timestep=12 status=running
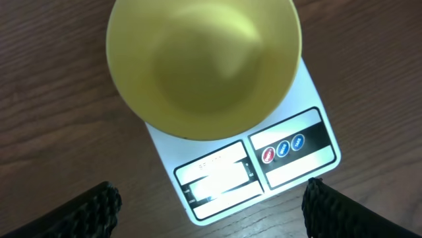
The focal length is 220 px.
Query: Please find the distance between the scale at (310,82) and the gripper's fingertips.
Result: 14.6 centimetres.
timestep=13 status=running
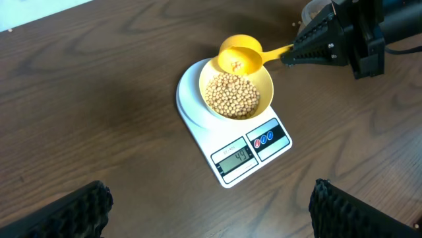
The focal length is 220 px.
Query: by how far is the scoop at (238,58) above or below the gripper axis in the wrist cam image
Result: 1.3 centimetres up.
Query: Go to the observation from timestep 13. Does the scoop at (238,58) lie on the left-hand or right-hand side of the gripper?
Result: Right.
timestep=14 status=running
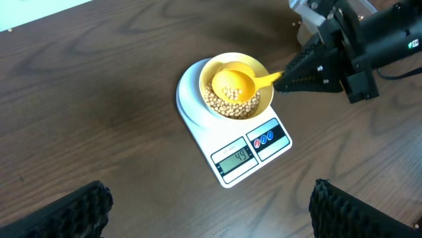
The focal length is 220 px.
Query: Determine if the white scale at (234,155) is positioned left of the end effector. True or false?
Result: False.
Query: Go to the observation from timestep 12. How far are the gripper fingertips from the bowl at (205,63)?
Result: 11.3 centimetres.
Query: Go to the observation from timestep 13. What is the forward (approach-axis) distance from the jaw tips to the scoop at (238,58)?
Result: 25.1 centimetres.
